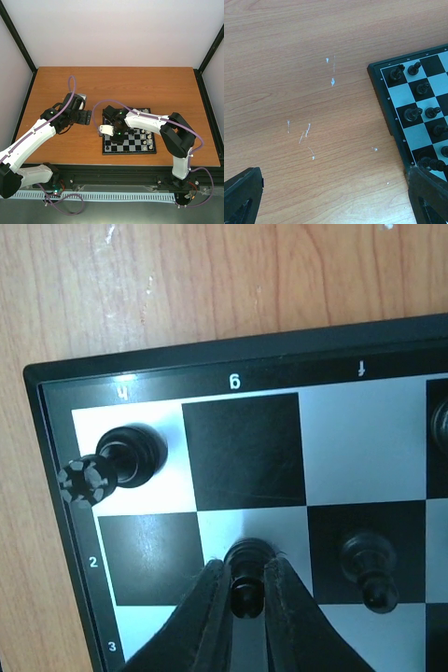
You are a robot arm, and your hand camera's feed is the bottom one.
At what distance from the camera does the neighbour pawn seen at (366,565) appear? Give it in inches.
3.5 inches
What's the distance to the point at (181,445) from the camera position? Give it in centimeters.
10.3 centimeters
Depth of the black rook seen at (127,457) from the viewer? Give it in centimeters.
9.5 centimeters
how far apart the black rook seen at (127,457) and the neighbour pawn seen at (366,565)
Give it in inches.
2.6 inches
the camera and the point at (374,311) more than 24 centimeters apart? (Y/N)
N
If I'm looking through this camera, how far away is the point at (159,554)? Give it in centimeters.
11.3 centimeters
